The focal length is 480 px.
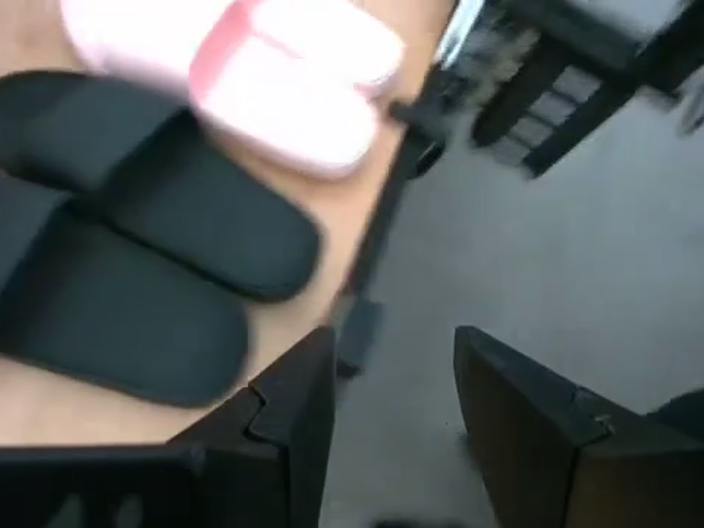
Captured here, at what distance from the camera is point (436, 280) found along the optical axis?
53.95 inches

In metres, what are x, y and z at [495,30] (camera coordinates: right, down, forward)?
(0.165, -0.270, 0.546)

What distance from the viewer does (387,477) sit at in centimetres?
112.8

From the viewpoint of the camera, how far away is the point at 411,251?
1381 millimetres

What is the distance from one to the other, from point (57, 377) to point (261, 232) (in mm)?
149

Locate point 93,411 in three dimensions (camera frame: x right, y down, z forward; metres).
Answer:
(-0.151, 0.086, 0.276)

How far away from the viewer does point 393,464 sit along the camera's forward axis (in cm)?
114.3

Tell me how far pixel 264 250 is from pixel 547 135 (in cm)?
46.8

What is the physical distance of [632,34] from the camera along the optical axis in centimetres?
54.5

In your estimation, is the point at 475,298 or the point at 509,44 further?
the point at 475,298

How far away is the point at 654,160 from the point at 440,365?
132.1 cm

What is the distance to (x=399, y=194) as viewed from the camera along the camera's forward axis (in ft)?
1.304

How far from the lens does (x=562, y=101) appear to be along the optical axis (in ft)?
1.894

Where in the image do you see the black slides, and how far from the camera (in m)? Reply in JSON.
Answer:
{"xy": [104, 251], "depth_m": 0.282}

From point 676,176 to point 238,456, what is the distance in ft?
7.468

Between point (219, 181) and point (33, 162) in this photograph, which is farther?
point (219, 181)

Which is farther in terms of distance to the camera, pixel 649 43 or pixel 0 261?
pixel 649 43

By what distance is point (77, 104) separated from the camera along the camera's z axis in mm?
288
